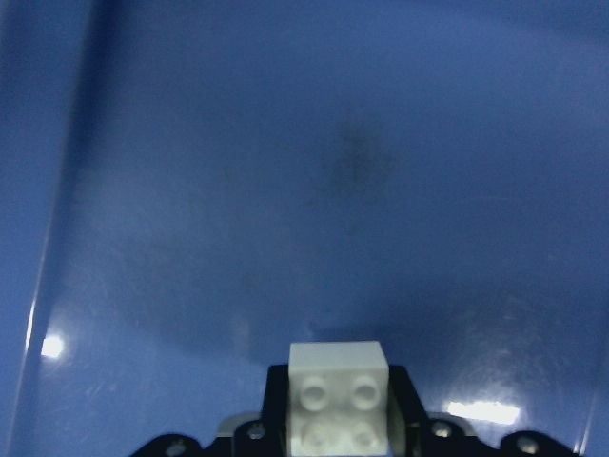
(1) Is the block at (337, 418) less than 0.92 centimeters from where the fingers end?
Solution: nope
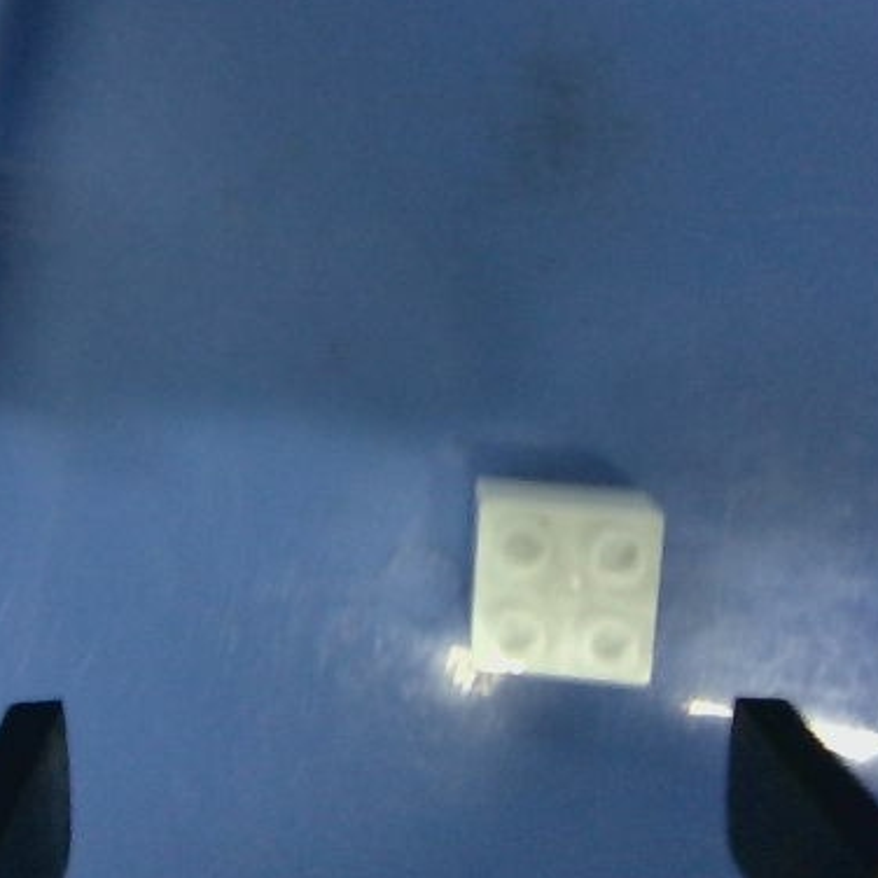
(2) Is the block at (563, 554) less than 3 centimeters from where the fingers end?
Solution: nope
